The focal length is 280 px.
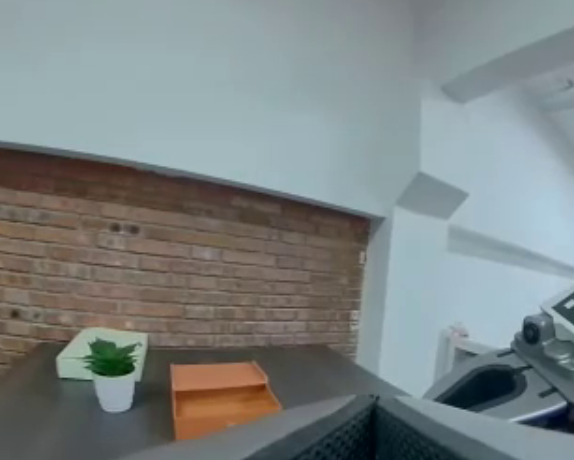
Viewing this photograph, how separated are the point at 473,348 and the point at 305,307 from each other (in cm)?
118.0

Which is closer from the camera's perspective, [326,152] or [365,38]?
[326,152]

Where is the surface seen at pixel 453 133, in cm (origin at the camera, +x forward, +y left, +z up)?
(128.3, -84.1, 53.7)

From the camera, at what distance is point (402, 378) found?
1259 millimetres

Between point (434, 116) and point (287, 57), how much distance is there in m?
0.767

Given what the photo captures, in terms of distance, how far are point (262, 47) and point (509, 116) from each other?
2.195 meters

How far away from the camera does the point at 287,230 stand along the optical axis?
134.2 centimetres

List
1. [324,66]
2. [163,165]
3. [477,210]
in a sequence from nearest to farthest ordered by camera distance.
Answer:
[163,165]
[324,66]
[477,210]

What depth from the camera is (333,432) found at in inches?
2.81

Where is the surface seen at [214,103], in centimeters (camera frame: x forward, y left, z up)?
(112.5, 30.2, 49.5)

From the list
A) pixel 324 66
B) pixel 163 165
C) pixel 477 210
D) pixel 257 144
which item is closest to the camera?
pixel 163 165

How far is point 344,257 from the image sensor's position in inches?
56.68

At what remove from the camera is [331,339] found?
1.376 metres

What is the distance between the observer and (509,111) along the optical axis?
76.88 inches

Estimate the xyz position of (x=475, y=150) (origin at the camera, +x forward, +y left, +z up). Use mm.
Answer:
(1717, -1325, 623)

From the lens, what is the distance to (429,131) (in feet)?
4.011

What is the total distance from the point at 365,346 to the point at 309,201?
2.633ft

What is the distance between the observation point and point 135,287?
1110 millimetres

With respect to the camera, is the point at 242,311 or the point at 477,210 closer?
the point at 242,311

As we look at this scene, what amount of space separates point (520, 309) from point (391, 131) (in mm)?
2233

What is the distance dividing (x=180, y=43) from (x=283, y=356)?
1347 millimetres

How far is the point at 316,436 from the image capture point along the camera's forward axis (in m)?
0.068
